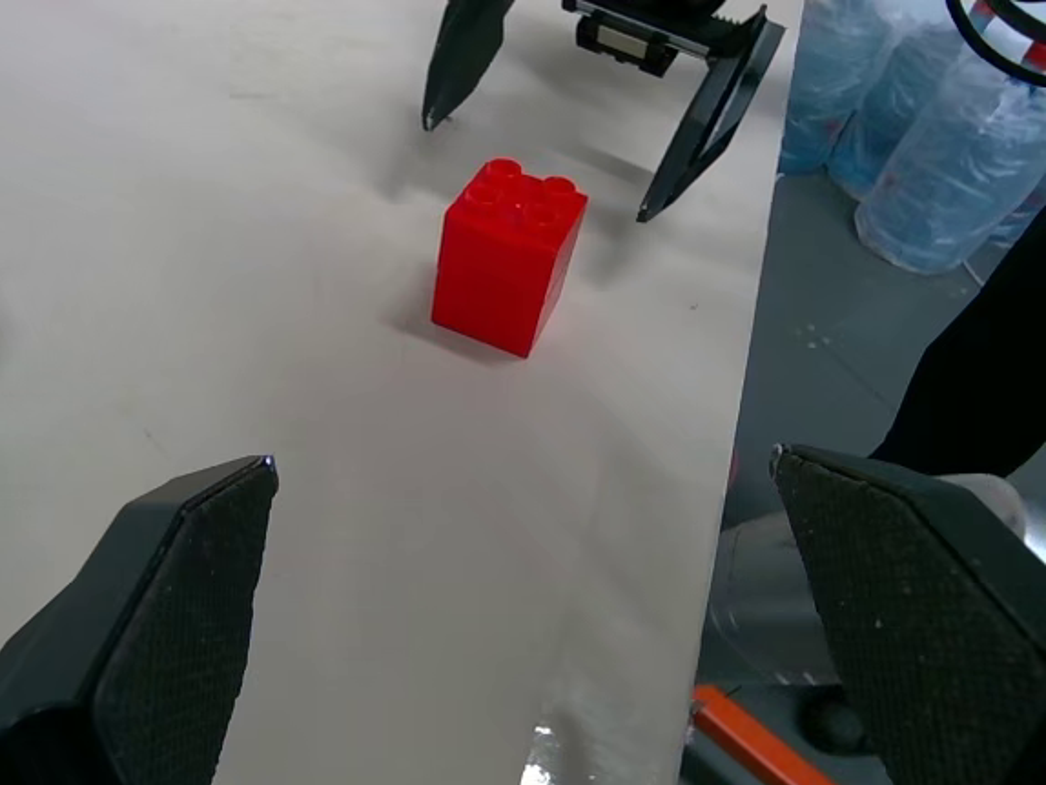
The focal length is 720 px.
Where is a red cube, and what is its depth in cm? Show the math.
Location: (512, 223)
Edge pixels: (473, 338), (529, 176)
Apparent size = sqrt((529 - 473)^2 + (338 - 176)^2) = 171 px
True size: about 4.8 cm
Distance = focal length * true size / apparent size = 720 * 4.8 / 171 = 20.2 cm
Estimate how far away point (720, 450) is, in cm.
20.0
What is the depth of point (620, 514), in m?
0.180
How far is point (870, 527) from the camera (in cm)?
8.0
